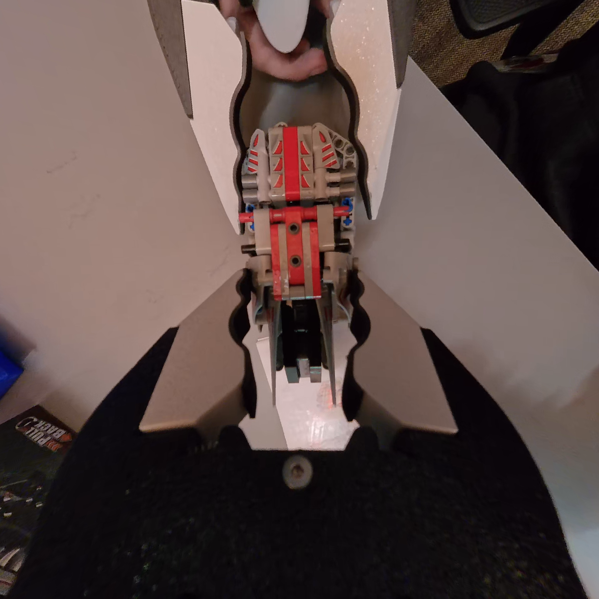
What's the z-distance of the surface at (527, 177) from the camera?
It's 24.6 centimeters away.

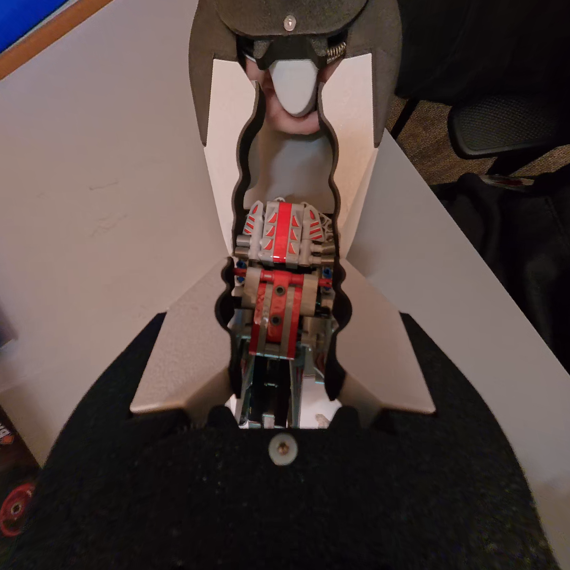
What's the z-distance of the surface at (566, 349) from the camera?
It's 21.4 centimeters away.

